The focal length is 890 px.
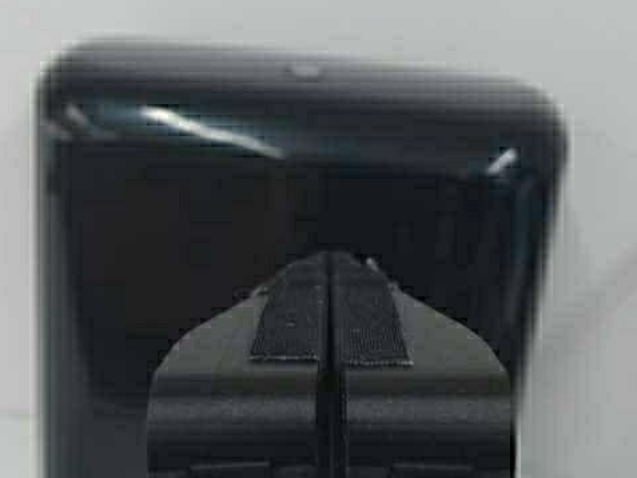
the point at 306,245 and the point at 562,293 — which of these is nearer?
the point at 306,245

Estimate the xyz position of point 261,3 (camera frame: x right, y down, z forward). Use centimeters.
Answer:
(-3.8, -15.8, 59.5)

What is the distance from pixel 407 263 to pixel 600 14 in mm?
241

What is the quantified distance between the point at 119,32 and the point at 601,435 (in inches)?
18.60

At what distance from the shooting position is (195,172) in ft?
1.55

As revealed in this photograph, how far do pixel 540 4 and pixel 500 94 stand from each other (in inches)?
4.70

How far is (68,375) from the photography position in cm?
52.4

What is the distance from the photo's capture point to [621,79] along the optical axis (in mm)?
602

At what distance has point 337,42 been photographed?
602mm

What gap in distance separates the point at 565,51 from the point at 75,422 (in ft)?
1.31

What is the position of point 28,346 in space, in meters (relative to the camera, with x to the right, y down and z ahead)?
(-0.223, 0.083, 0.685)

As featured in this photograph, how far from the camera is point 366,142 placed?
0.46m

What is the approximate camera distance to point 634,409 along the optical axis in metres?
0.68

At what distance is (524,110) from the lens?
0.48 m

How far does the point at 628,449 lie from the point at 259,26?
1.417 feet

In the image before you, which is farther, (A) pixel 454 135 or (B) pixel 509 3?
(B) pixel 509 3

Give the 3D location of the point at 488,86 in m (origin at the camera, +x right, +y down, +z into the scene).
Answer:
(0.101, -0.091, 0.523)

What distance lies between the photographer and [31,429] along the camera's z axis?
0.72 meters

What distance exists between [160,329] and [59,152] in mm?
112

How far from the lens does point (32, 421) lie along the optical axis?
2.344ft

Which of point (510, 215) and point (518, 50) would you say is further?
point (518, 50)
